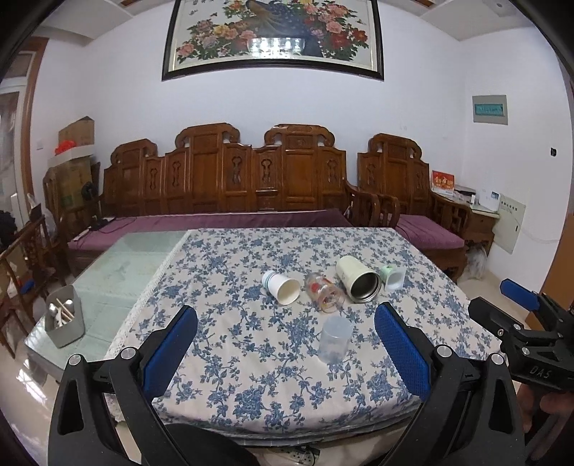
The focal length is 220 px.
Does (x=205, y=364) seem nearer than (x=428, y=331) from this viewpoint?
Yes

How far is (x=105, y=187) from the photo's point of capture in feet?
4.773

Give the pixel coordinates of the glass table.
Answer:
[132, 258]

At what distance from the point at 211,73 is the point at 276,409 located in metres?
1.956

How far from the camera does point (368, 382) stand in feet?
1.071

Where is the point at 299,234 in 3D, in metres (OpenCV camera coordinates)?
(0.052, -0.037, 0.925)

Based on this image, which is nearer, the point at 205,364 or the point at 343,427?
the point at 343,427

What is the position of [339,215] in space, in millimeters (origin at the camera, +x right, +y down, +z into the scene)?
(365, -199, 1505)

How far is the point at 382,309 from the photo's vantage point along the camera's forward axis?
4.15 inches

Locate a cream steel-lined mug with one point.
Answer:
[358, 283]

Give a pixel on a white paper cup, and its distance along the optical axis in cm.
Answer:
(281, 287), 50.8 cm

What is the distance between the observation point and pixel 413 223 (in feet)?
4.535

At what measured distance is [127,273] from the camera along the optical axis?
2.024 feet

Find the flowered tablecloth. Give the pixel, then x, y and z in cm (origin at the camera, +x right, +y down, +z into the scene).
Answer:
[251, 343], at (-7.2, 20.5, 41.6)

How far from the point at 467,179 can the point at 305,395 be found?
2.464 meters

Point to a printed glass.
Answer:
(322,294)

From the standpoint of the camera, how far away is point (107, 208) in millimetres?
1493

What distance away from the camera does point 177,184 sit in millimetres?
1521

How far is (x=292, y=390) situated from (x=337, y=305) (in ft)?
0.854

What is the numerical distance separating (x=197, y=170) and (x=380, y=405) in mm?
1709

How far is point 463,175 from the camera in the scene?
5.366 ft

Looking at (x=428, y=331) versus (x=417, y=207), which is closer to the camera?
(x=428, y=331)

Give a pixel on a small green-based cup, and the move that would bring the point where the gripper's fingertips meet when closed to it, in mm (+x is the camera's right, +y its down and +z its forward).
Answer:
(394, 277), offset (305, 61, 438)
